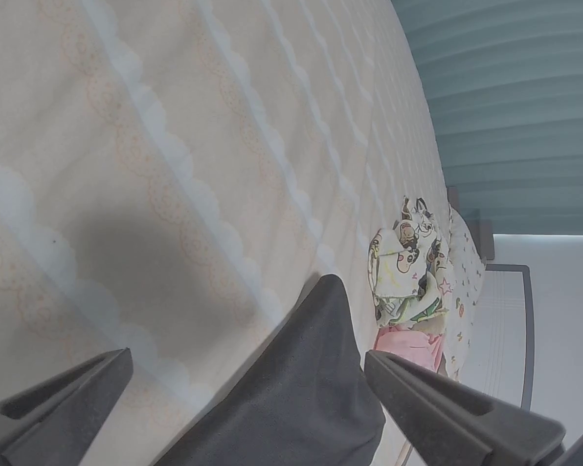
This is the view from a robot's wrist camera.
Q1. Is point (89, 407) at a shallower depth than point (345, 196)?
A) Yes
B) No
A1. A) Yes

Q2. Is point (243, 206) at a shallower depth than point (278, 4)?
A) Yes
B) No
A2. A) Yes

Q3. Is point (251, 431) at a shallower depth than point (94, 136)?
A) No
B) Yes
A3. A) No

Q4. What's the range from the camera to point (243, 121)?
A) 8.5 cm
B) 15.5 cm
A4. B) 15.5 cm

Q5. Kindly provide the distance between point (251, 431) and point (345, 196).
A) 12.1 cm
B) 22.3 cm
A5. B) 22.3 cm

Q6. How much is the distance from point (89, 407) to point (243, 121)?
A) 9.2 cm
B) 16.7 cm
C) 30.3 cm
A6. B) 16.7 cm

